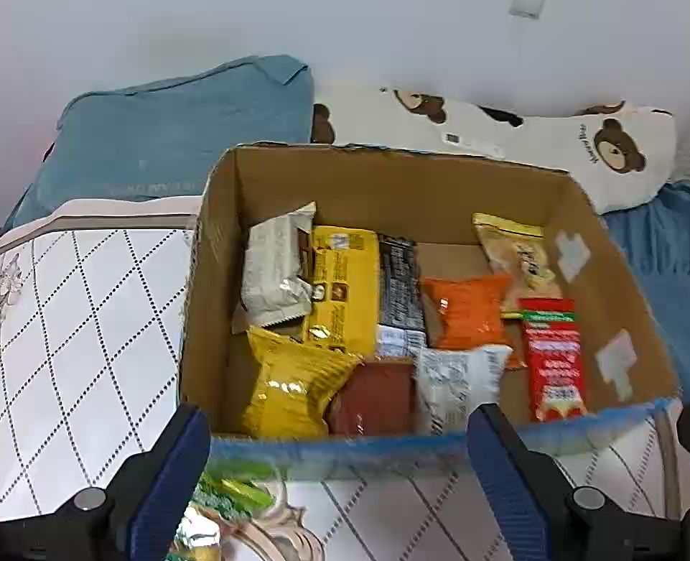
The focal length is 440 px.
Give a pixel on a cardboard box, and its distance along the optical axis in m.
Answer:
(630, 285), 0.310 m

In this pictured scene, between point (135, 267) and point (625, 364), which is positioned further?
point (135, 267)

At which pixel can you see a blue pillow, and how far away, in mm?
(183, 135), 949 mm

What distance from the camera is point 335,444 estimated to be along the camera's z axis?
8.11 inches

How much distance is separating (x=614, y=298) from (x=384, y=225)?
22.3cm

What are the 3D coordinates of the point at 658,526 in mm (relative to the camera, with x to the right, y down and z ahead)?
(63, 49, 61)

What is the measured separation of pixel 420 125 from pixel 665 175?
69.6 cm

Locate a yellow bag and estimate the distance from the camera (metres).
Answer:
(294, 386), 0.274 metres

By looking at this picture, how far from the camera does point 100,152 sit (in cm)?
92.8

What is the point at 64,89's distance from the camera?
38.24 inches

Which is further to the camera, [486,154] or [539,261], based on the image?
[486,154]

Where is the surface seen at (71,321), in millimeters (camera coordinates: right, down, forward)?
(-248, 36, 345)

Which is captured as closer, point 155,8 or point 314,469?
point 314,469

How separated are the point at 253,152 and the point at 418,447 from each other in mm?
260

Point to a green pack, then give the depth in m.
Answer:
(220, 499), 0.274 m

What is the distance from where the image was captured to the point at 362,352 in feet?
1.061

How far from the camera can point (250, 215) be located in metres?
0.396

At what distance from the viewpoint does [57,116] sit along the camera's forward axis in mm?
1036

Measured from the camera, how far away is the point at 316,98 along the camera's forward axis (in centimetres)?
99.0

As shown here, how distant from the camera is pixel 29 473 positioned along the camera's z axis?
262 mm

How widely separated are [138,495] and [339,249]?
0.310 metres

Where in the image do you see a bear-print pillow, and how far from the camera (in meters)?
(548, 141), 0.966 meters

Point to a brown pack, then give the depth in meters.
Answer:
(375, 396), 0.306 meters
